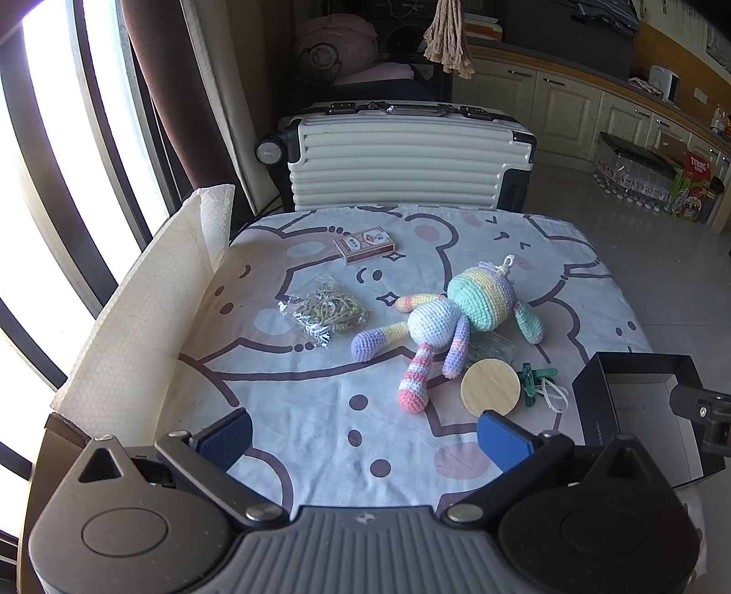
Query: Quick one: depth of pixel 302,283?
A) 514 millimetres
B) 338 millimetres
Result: A
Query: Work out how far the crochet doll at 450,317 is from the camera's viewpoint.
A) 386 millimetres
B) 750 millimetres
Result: A
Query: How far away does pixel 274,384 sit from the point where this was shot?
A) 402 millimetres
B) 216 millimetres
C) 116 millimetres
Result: A
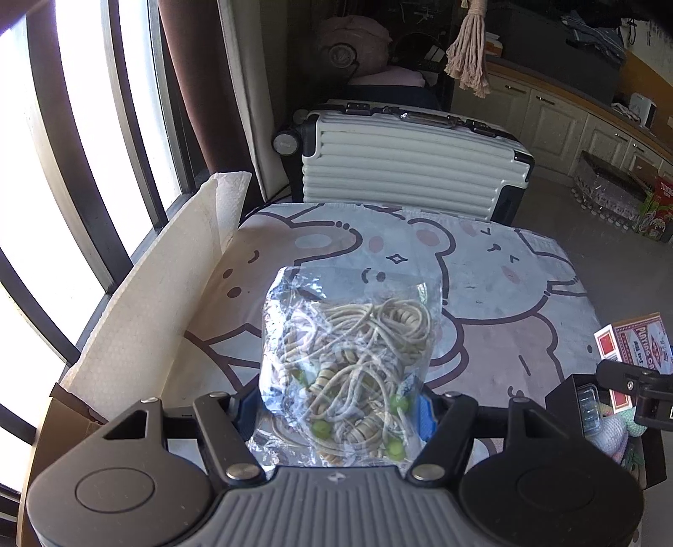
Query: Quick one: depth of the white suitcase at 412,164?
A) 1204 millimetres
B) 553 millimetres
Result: B
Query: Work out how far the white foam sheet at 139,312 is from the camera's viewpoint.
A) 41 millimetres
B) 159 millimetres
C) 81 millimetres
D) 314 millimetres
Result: D
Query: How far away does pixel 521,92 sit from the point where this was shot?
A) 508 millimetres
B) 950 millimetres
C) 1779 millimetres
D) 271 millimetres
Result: B
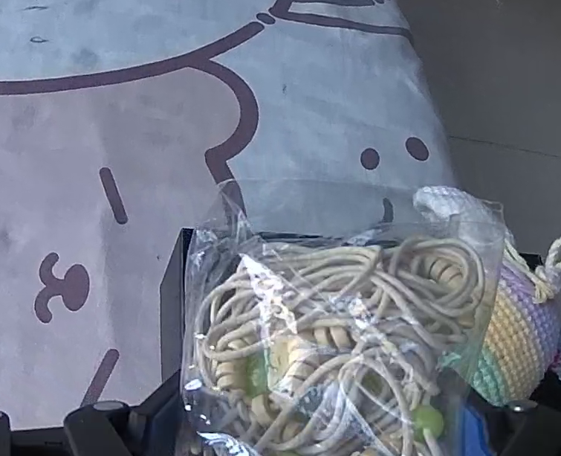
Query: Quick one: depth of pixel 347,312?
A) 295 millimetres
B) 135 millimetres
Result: B
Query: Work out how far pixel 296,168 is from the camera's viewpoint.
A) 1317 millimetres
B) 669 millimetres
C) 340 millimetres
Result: C
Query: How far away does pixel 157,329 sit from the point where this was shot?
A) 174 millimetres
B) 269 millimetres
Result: B
